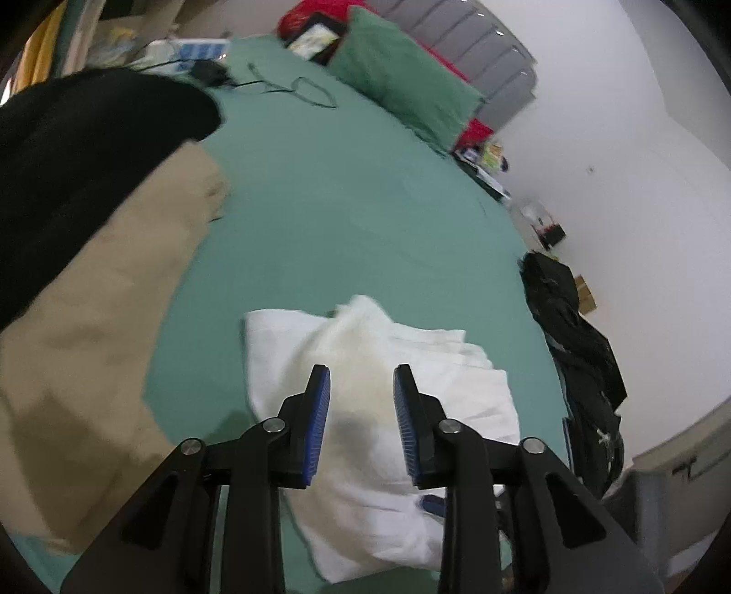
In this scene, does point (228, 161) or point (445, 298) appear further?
point (445, 298)

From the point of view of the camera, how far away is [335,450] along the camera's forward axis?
0.563ft

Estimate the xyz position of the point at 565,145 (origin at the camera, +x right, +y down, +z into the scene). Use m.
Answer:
(1.656, -1.263, 1.592)

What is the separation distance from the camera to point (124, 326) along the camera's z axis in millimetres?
123

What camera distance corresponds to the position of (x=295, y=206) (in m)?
0.31

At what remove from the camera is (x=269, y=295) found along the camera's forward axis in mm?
227

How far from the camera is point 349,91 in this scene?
33.63 inches

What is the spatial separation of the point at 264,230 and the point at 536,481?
0.28 meters

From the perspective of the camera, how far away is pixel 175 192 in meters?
0.16

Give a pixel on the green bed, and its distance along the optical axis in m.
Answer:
(347, 214), 0.362 m

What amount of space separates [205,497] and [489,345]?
448mm

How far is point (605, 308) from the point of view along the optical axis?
1554 millimetres

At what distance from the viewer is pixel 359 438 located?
17.7cm

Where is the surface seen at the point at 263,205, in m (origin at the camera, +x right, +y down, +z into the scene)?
(-0.105, -0.100, 0.275)

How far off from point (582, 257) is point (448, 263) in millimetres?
2181

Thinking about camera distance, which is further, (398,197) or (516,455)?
(398,197)

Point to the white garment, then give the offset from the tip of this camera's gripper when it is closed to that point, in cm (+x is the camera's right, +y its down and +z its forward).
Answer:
(379, 411), offset (1.3, 4.6, 6.3)

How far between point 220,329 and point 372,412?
12.5 cm
